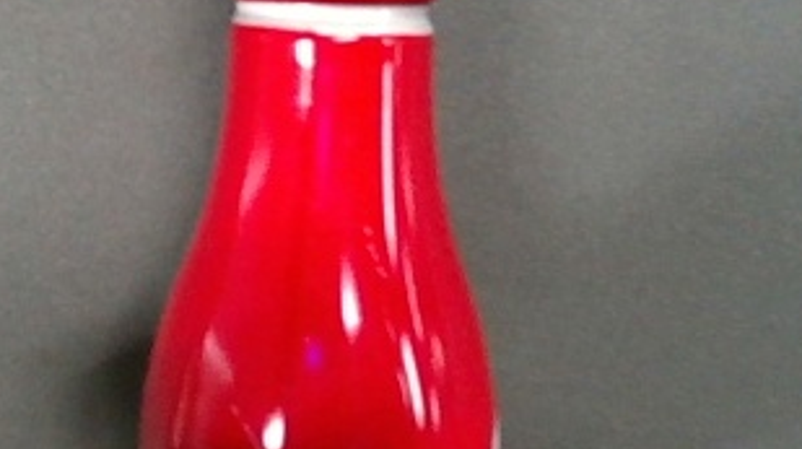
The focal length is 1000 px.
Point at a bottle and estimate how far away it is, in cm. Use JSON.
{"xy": [320, 403], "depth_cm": 12.1}
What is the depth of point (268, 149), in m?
0.12
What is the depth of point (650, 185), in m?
0.17
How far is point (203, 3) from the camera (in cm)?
15.9
